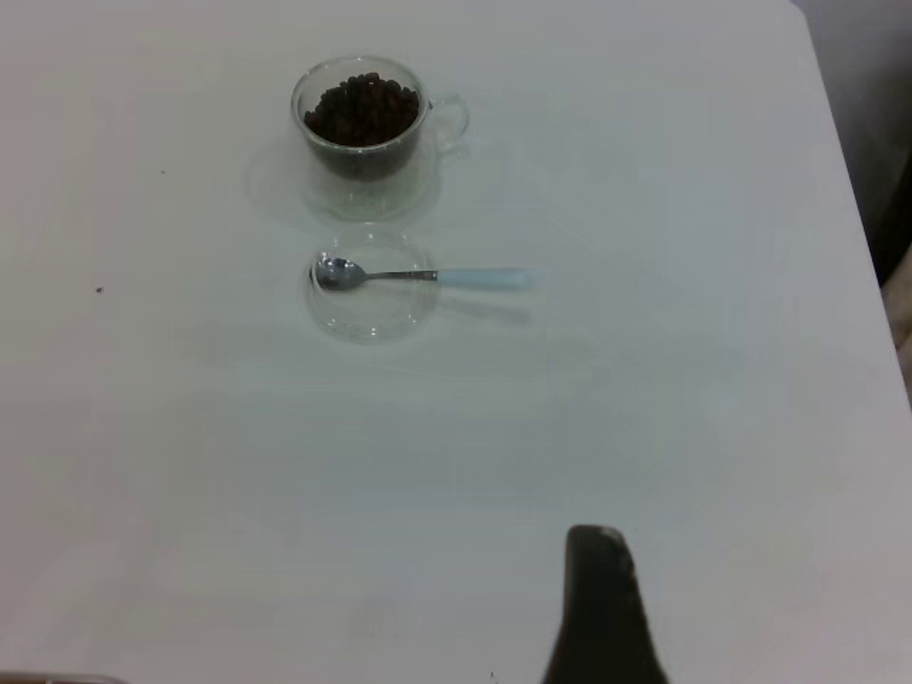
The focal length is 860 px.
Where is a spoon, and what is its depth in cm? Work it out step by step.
Pixel: (337, 274)
Edges: (311, 270), (524, 286)
Size in the image = √((524 - 311)² + (286 - 270)²) = 214 px
Physical size ≈ 14.1 cm
Distance from the camera = focal length × physical size / size in the image = 860 × 14.1 / 214 = 56.7 cm
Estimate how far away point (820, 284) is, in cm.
57.5
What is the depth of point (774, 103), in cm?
66.6
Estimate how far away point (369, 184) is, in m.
0.575
